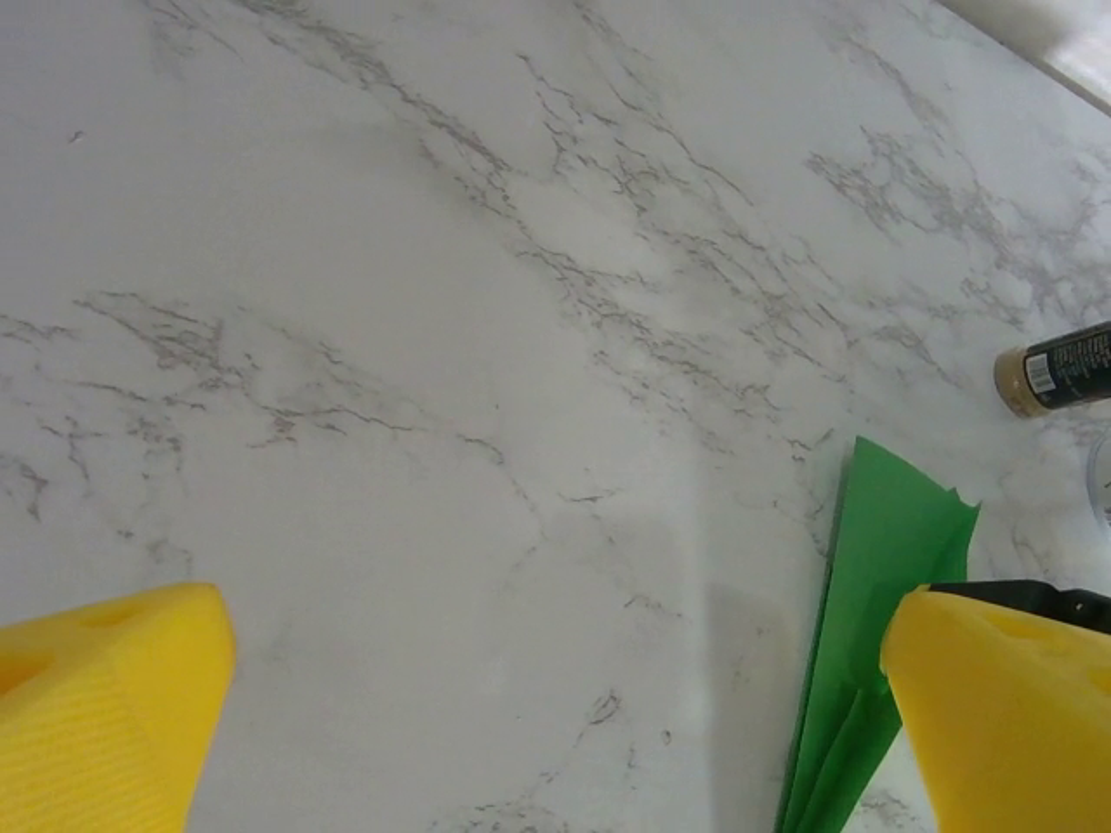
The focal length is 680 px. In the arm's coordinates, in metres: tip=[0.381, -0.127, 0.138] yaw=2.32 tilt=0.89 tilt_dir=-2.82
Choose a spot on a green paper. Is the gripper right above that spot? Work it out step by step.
Green paper: pixel (905, 530)
Spot straight below the gripper: (373, 609)
Error right in the image ≈ 0.232 m
Error up in the image ≈ 0.035 m
Image right, in the arm's axes = (cos(yaw), sin(yaw)) = (cos(2.32), sin(2.32)) = (-0.681, 0.732)
Image up, in the arm's axes = (-sin(yaw), cos(yaw)) = (-0.732, -0.681)
Move = error right * image right + error up * image up = 0.232 * (-0.681, 0.732) + 0.035 * (-0.732, -0.681) = (-0.184, 0.146) m
Goal = tip + move = (0.381, -0.127) + (-0.184, 0.146) = (0.197, 0.019) m
Distance to move = sqrt((-0.184)^2 + 0.146^2) = 0.235 m
Lined up (within 0.02 m)? 0.235 >= 0.02, so no
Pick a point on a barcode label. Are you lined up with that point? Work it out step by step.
Barcode label: pixel (1038, 373)
Spot straight below the gripper: (373, 609)
Error right in the image ≈ 0.320 m
Error up in the image ≈ 0.116 m
Image right, in the arm's axes = (cos(yaw), sin(yaw)) = (cos(2.32), sin(2.32)) = (-0.681, 0.732)
Image up, in the arm's axes = (-sin(yaw), cos(yaw)) = (-0.732, -0.681)
Move = error right * image right + error up * image up = 0.320 * (-0.681, 0.732) + 0.116 * (-0.732, -0.681) = (-0.303, 0.155) m
Goal = tip + move = (0.381, -0.127) + (-0.303, 0.155) = (0.078, 0.028) m
Distance to move = sqrt((-0.303)^2 + 0.155^2) = 0.340 m
Lined up (within 0.02 m)? 0.340 >= 0.02, so no
